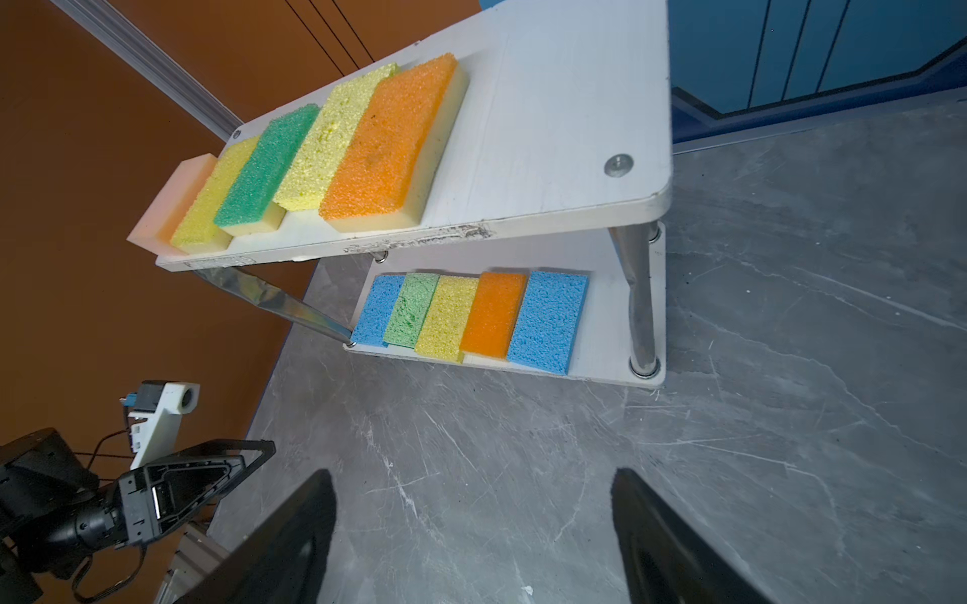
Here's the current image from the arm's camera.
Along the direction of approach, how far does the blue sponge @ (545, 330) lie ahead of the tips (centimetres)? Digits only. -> 29.2
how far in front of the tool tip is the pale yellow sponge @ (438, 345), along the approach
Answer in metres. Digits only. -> 0.341
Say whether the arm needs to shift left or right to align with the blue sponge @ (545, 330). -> right
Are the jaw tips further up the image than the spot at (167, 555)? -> yes
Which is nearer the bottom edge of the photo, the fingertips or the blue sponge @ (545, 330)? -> the fingertips
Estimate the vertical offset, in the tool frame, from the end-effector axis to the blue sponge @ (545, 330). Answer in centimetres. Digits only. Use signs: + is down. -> 14.0
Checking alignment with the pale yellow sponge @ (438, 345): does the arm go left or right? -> left
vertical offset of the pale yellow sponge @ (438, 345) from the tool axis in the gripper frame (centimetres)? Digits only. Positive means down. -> 19.4
